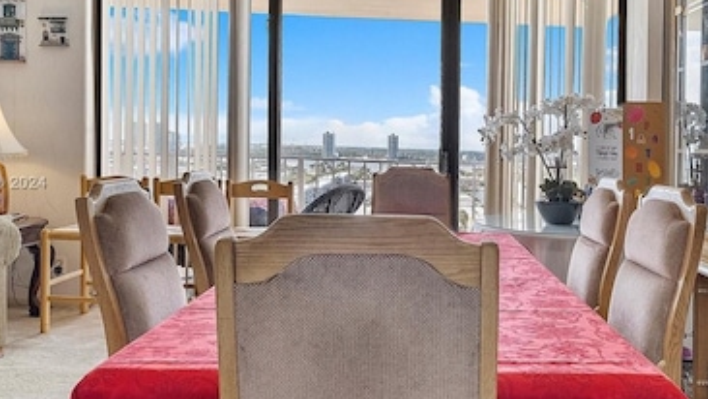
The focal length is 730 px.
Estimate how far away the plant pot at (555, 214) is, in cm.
345.7
